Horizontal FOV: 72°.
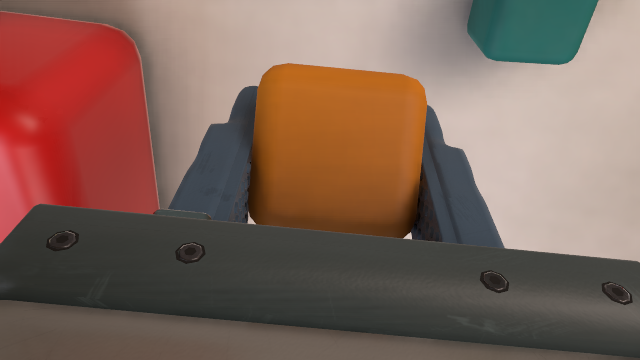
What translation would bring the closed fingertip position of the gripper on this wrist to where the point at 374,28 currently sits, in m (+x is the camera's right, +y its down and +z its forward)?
(0.027, -0.067, 0.097)

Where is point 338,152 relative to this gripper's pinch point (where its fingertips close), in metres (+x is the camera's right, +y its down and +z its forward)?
(-0.001, 0.015, -0.046)

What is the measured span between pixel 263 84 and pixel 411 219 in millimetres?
54

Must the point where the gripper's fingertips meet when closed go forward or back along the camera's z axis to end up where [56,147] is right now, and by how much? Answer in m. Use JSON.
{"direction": "forward", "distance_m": 0.022}

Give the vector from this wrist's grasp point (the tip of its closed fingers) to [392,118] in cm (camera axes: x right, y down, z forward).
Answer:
(1.4, 0.6, -4.6)

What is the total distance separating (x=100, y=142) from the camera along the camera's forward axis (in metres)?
0.218

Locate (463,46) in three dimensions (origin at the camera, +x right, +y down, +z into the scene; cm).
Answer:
(8.7, -8.1, 26.4)

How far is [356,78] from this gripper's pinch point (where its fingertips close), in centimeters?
4.6

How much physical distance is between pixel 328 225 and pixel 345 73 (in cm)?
4.1

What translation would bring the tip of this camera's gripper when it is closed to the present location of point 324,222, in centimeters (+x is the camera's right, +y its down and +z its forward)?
(-0.4, 3.4, -4.5)

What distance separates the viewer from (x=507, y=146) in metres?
0.304

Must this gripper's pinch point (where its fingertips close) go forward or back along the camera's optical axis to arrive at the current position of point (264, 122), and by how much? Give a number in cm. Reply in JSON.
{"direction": "back", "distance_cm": 4.5}

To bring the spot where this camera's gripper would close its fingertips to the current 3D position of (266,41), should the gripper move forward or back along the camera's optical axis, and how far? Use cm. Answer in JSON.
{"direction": "forward", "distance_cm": 10.4}

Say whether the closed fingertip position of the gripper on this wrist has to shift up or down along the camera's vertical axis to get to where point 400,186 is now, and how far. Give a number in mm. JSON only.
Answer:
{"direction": "down", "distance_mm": 24}

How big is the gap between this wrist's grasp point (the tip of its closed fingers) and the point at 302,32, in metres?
0.121

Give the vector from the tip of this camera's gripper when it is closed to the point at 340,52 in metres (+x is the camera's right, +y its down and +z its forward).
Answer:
(0.007, -0.056, 0.106)

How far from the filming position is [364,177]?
116 millimetres

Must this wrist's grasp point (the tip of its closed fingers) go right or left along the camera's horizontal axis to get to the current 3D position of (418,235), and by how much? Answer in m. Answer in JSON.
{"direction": "right", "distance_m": 0.021}

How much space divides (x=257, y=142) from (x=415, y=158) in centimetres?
4.3

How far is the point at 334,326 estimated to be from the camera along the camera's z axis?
65 millimetres
